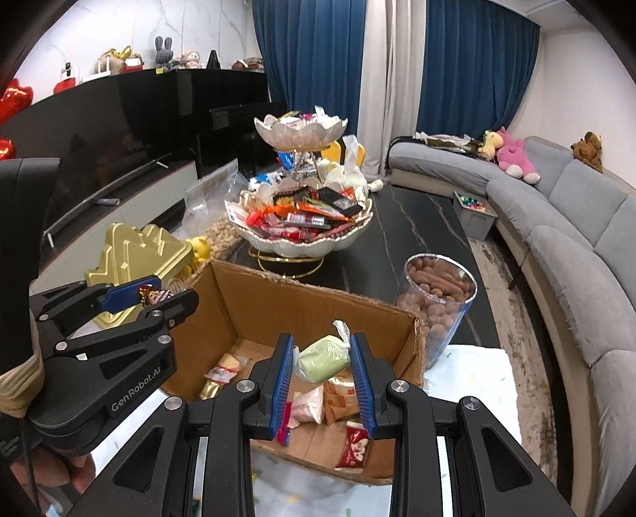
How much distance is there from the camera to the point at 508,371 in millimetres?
293

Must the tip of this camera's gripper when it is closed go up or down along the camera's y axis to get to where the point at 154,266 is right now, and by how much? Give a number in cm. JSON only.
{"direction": "up", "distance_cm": 4.7}

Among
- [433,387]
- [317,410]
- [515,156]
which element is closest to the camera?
[317,410]

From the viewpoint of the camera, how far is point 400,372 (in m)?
0.22

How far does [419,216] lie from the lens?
69.9 cm

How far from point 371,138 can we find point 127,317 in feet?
7.93

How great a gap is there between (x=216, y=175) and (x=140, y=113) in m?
1.35

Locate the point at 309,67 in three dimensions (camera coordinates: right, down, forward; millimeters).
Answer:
(-119, -2009, 1754)

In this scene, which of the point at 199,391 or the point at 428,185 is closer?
the point at 199,391

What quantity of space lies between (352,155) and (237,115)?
136.7 cm

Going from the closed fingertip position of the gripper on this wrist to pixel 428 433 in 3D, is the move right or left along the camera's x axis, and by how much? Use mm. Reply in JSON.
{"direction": "right", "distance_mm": 28}

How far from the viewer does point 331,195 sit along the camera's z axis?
0.49 meters

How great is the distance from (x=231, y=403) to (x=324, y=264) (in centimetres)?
44.4

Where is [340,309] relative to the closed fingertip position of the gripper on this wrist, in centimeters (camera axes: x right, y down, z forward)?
(1.6, -0.2, 10.2)

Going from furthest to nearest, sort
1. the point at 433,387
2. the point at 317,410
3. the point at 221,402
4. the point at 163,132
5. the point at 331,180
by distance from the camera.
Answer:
the point at 163,132
the point at 331,180
the point at 433,387
the point at 317,410
the point at 221,402

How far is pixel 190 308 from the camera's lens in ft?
0.49

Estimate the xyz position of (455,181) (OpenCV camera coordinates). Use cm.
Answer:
(93.6, -64.3, 144.8)

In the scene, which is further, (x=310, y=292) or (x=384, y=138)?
(x=384, y=138)

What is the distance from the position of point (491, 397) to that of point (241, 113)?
203.6 cm

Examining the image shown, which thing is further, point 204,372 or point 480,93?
point 480,93

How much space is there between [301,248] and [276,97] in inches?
99.97

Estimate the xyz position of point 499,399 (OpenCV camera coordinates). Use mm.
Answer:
(266, 188, 257)

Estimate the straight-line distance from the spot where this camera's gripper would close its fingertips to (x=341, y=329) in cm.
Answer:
1.2

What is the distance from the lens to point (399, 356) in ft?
0.79

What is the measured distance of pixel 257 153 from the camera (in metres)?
1.76

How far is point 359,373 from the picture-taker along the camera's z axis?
0.299 ft

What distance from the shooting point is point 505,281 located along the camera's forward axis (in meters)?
1.07
